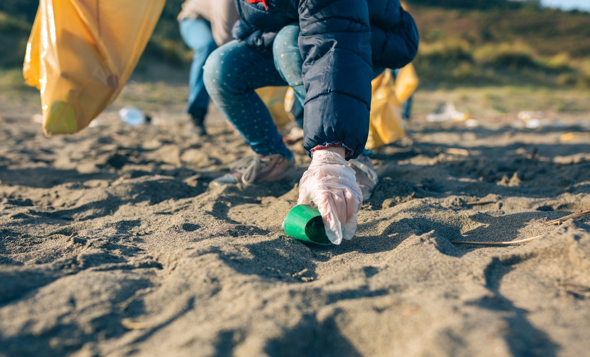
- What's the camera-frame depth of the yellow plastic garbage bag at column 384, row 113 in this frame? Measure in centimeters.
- 154.6 cm
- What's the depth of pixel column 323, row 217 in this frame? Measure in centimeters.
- 84.8 cm
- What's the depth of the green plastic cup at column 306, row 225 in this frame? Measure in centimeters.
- 85.3 cm
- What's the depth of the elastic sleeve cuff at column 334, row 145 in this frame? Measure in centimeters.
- 88.1 cm
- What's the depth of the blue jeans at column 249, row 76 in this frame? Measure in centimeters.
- 115.6 cm
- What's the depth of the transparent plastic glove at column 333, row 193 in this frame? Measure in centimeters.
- 85.1 cm
